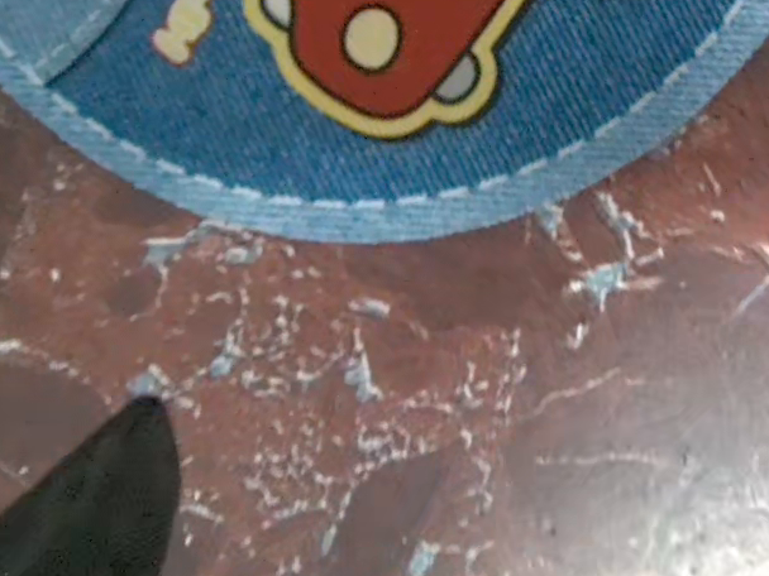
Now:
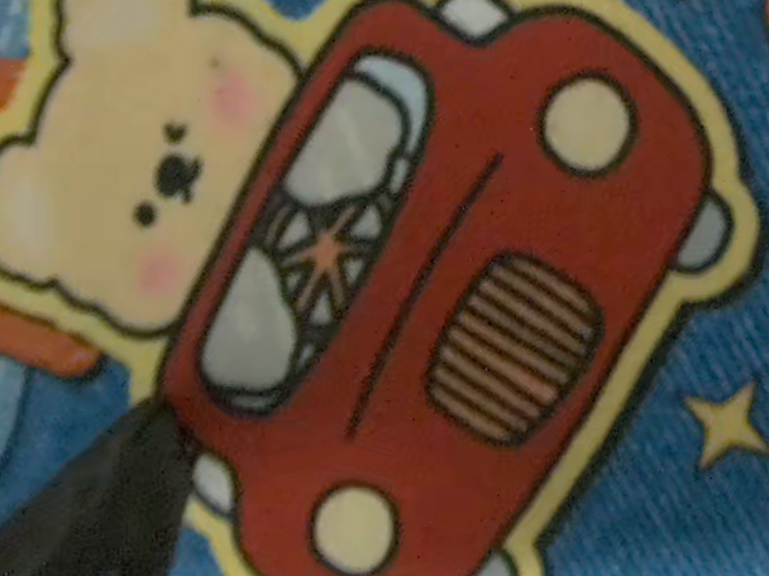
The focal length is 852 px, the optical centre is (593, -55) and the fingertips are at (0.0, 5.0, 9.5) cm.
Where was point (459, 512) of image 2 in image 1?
[442, 26]
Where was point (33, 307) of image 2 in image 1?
out of view
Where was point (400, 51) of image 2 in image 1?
out of view
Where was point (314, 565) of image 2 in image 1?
[343, 63]
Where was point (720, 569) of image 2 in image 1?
[615, 68]
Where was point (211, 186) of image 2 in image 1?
out of view
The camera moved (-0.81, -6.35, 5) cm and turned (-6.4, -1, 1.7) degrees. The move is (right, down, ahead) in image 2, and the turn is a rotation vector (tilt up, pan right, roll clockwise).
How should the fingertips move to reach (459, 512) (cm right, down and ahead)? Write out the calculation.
Same point in image 1: (442, 26)
Lens distortion: small
With the camera's turn undone = (442, 26) rotated by (6.4, 1, -1.7) degrees = (459, -65)
Shift in y = -65 - 512 = -577 px
Pixels from centre = -65 - (-55) = -10 px
Depth = (focal length × move down - pixels from centre × move ahead) / shift = (852 × (-6.35) - (-10) × 5) / (-577) = (-5410.2 - (-50)) / (-577) = -5360.2 / (-577) = 9.3 cm
Right of the camera ≈ -1.5 cm
Down from the camera ≈ 5.8 cm
From the fingertips = (right, down, depth) - fingertips = (-1.5, 5.8, 9.3) - (0.0, 5.0, 9.5) = (-1.5, 0.8, -0.2) cm
Between the fingers? yes
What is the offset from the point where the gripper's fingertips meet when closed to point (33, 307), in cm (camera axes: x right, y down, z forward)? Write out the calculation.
Same point in image 1: out of view, so can't triangulate
Depth by eye ≈ 9.7 cm
Right of the camera ≈ -6.4 cm
Down from the camera ≈ 3.9 cm
From the fingertips = (right, down, depth) - fingertips = (-6.4, 3.9, 9.7) - (0.0, 5.0, 9.5) = (-6.4, -1.1, 0.2) cm
Between the fingers? no
